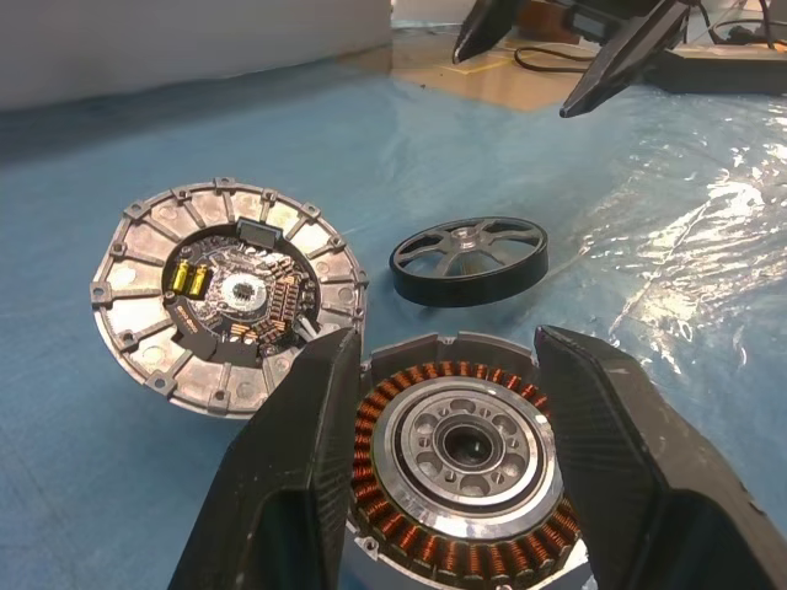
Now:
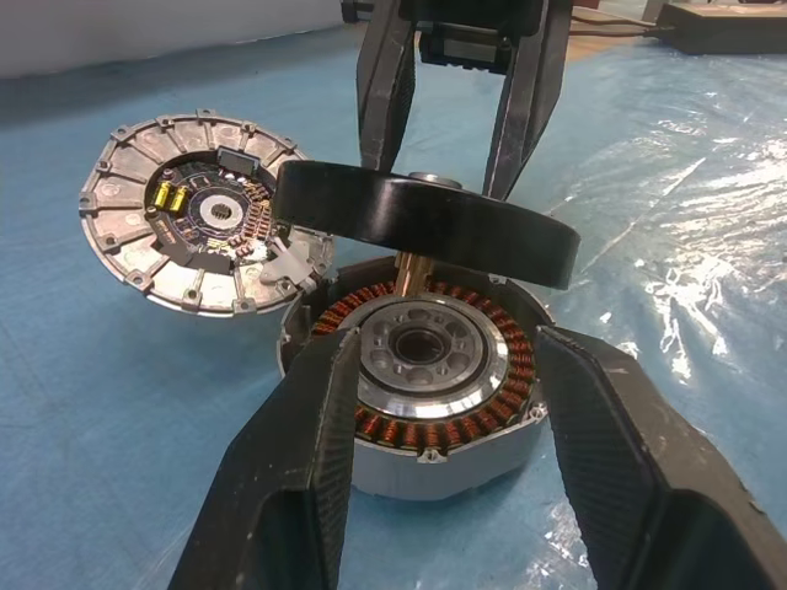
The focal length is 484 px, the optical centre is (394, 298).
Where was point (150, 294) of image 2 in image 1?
[173, 397]
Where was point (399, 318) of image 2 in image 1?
[442, 411]
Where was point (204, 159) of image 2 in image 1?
[223, 232]
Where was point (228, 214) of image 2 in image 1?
[251, 295]
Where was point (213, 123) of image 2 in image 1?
[232, 192]
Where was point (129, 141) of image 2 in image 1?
[144, 218]
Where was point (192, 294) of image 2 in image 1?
[219, 395]
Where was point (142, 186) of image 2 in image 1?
[159, 269]
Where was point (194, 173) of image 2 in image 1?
[214, 250]
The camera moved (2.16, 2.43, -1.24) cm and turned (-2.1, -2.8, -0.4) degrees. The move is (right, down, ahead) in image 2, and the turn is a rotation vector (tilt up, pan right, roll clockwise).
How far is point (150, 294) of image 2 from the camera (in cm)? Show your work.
Same point in image 1: (173, 397)
Lens distortion: small
Corrected for the turn = (173, 397) rotated by (2.1, 2.8, 0.4) degrees = (202, 375)
Parallax in y = 375 - 294 = 81 px
Pixels from centre = 375 - 298 = 77 px
Depth = (focal length * move down - pixels from centre * move ahead) / parallax = (484 * 2.43 - 77 * (-1.24)) / 81 = (1176.12 - (-95.48)) / 81 = 1271.6 / 81 = 15.7 cm
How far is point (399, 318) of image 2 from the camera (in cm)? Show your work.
Same point in image 1: (442, 411)
Lens distortion: small
Corrected for the turn = (442, 411) rotated by (2.1, 2.8, 0.4) degrees = (465, 393)
Parallax in y = 393 - 318 = 75 px
Pixels from centre = 393 - 298 = 95 px
Depth = (focal length * move down - pixels from centre * move ahead) / parallax = (484 * 2.43 - 95 * (-1.24)) / 75 = (1176.12 - (-117.8)) / 75 = 1293.92 / 75 = 17.3 cm
